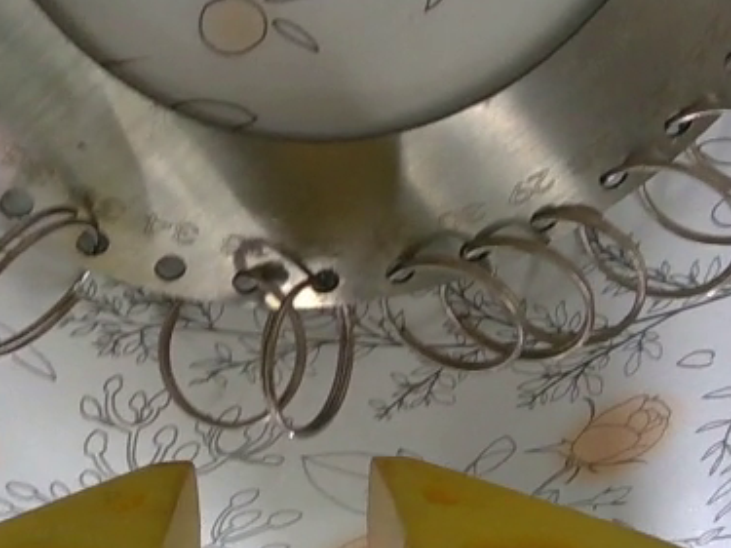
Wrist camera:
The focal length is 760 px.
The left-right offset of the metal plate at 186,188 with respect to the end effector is 1.4 cm to the left.
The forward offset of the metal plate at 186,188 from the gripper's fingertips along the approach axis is 2.8 cm.
